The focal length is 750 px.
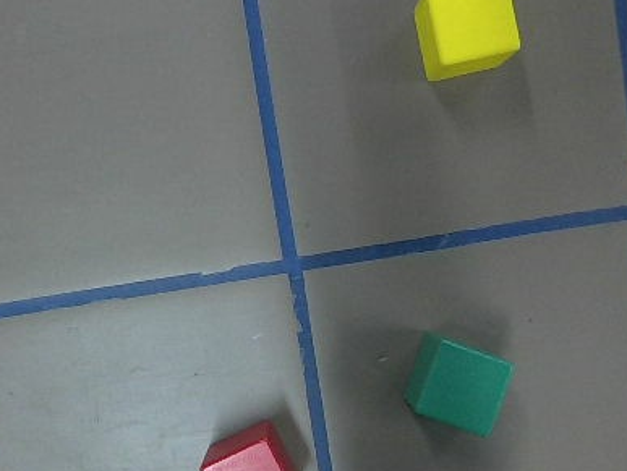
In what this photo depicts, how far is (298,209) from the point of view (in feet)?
1.683

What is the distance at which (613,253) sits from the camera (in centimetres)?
52.1

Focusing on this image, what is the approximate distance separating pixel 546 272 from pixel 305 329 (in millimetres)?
167

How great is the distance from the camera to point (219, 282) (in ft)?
1.675

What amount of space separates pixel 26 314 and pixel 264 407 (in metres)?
0.176

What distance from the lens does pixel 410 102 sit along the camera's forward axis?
0.516 meters

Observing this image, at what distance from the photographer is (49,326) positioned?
0.505 metres

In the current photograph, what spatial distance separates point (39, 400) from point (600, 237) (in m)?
0.399

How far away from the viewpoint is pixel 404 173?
20.31 inches

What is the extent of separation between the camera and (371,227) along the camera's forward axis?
515 mm

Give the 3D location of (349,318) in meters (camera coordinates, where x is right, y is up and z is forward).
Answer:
(0.024, -0.057, 0.514)

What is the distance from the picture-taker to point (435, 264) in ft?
1.693

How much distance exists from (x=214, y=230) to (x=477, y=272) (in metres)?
0.180

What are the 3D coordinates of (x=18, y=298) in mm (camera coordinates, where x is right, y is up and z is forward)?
(-203, -43, 504)

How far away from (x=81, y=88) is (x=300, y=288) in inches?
7.92

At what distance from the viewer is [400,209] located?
0.516 metres

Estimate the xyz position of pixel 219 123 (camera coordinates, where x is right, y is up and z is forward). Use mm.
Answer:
(-64, 75, 511)

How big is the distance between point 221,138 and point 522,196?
207 mm
